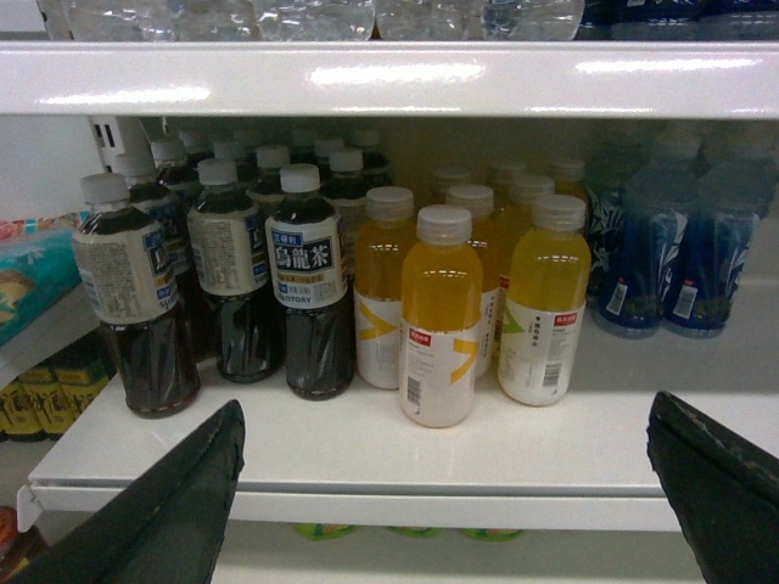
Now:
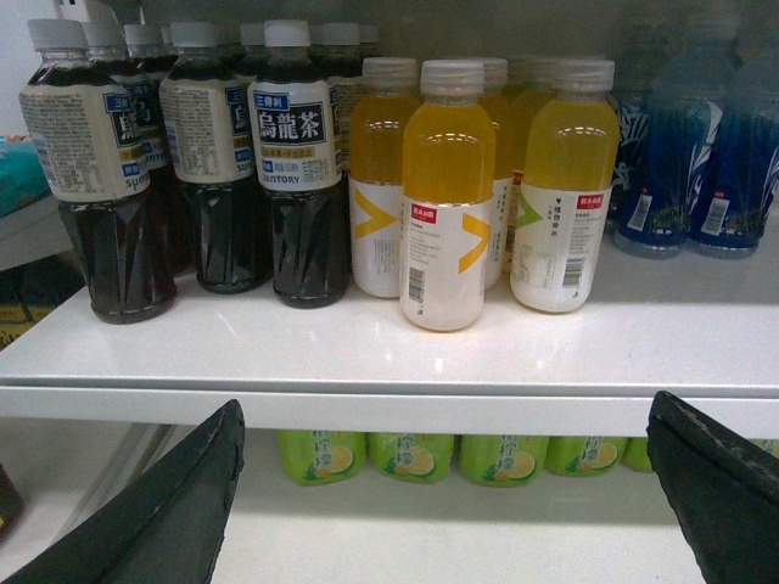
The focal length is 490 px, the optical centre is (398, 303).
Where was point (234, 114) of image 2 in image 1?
[252, 237]
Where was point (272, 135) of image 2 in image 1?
[287, 265]
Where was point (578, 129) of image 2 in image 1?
[555, 258]
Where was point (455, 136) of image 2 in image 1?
[447, 273]
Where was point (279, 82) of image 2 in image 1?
[294, 222]
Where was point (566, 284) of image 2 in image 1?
[546, 384]
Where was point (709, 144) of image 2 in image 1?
[676, 244]
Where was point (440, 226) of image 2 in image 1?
[433, 349]
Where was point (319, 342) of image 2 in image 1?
[328, 439]
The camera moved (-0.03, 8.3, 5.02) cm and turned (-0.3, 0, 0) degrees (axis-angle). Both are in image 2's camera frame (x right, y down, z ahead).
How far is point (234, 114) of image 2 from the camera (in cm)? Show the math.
In image 1: (252, 237)
Lens distortion: small
Corrected for the turn = (252, 237) rotated by (0.3, 0, 0) degrees = (252, 234)
Shift in y = 234 - 114 = 120 px
Pixels from centre = 234 - 303 = -69 px
Depth = (focal length * move down - pixels from centre * move ahead) / shift = (490 * 8.3 - (-69) * 5.02) / 120 = (4067 - (-346.38)) / 120 = 4413.38 / 120 = 36.8 cm
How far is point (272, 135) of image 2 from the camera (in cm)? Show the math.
In image 1: (287, 265)
Lens distortion: small
Corrected for the turn = (287, 265) rotated by (0.3, 0, 0) degrees = (287, 262)
Shift in y = 262 - 135 = 127 px
Pixels from centre = 262 - 303 = -41 px
Depth = (focal length * move down - pixels from centre * move ahead) / shift = (490 * 8.3 - (-41) * 5.02) / 127 = (4067 - (-205.82)) / 127 = 4272.82 / 127 = 33.6 cm
